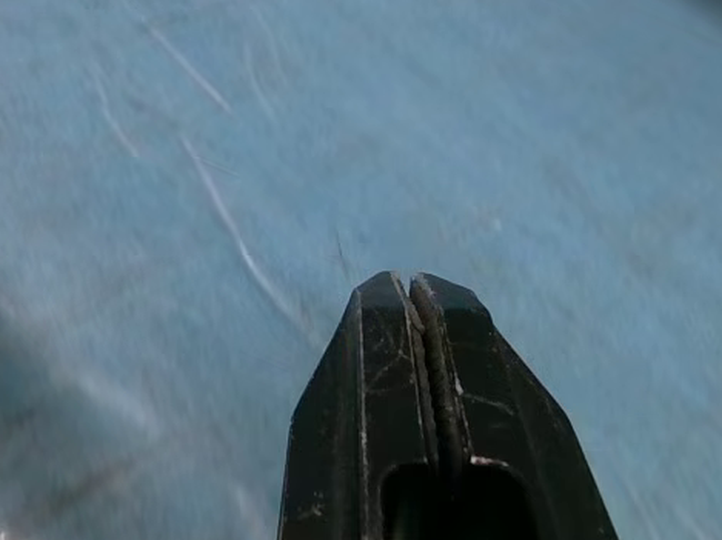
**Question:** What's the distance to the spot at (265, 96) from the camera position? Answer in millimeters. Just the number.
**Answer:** 188

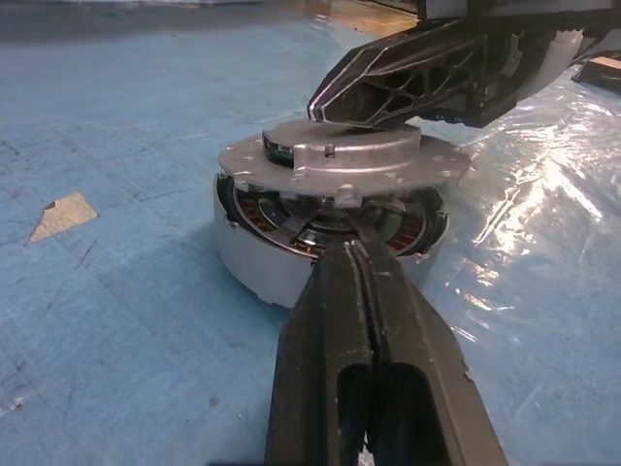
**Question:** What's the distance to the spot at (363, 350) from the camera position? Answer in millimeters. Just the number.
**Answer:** 60

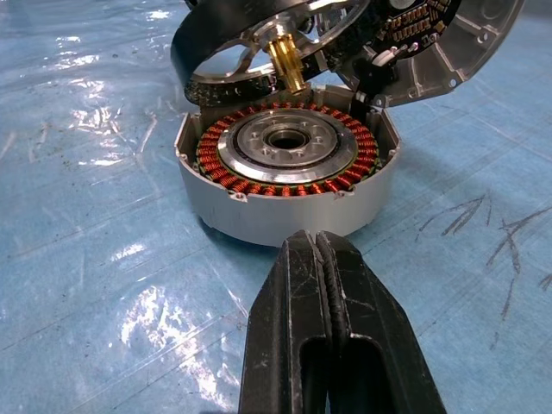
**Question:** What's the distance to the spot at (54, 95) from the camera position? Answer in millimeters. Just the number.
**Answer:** 255

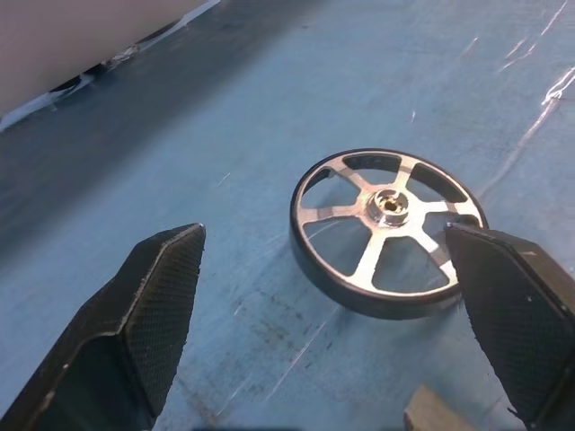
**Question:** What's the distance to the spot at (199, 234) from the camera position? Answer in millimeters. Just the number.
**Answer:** 99

